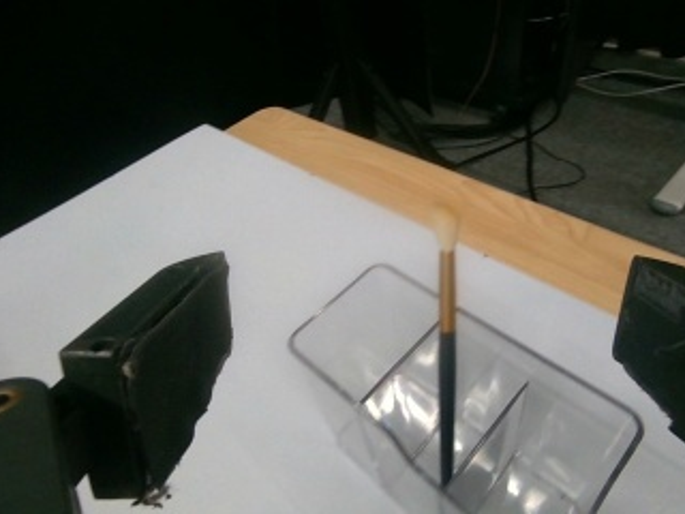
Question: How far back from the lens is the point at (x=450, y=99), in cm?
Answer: 166.1

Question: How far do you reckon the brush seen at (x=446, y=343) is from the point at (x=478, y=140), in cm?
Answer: 144.0

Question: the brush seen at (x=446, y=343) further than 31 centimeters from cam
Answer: No.

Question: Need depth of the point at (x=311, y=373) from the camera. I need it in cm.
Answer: 19.3

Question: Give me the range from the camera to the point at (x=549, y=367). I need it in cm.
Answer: 17.3

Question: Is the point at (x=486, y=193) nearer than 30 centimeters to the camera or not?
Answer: No.

